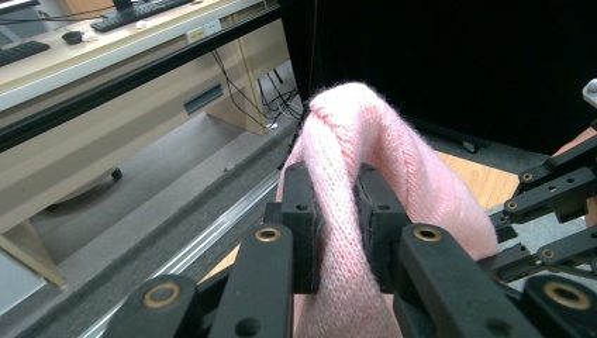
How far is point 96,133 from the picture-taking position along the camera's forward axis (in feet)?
3.651

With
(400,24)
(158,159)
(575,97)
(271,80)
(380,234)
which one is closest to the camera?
(380,234)

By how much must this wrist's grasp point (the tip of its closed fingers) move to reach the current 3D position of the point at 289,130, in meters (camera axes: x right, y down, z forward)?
(-0.057, -0.223, 1.624)

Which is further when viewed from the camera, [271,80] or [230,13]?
[271,80]

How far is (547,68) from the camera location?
1.021 meters

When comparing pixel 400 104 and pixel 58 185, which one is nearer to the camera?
pixel 58 185

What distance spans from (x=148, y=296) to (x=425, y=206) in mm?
120

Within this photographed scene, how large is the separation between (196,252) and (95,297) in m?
0.389

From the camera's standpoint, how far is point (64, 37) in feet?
3.597

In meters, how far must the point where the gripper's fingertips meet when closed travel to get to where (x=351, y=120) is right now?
0.027

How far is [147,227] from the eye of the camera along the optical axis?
133.6 centimetres

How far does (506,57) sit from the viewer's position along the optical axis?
3.529 ft

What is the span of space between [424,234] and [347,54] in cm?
152.2

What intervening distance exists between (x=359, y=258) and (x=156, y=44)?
1.275 metres

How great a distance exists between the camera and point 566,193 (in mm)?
181

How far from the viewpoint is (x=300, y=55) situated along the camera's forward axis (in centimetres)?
135.8

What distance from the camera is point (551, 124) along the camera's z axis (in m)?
1.115

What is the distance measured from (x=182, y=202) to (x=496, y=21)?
143.7cm

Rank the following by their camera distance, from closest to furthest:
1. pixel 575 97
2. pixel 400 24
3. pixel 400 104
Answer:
pixel 575 97
pixel 400 24
pixel 400 104

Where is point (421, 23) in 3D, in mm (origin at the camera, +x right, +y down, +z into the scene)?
(490, -573, 1195)

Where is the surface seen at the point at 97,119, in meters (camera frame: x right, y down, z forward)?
(-0.726, -0.179, 1.100)

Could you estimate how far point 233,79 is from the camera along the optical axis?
1484 millimetres

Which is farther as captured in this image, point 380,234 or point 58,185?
point 58,185

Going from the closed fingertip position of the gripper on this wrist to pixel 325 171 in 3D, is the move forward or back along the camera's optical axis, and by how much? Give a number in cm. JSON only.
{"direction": "back", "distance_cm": 2.0}

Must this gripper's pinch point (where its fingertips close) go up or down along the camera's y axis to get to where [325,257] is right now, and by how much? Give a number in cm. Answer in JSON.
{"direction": "down", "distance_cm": 1.8}

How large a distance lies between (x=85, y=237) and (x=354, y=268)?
1.623 metres

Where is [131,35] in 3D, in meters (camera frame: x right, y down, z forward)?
(-0.593, -0.473, 1.081)
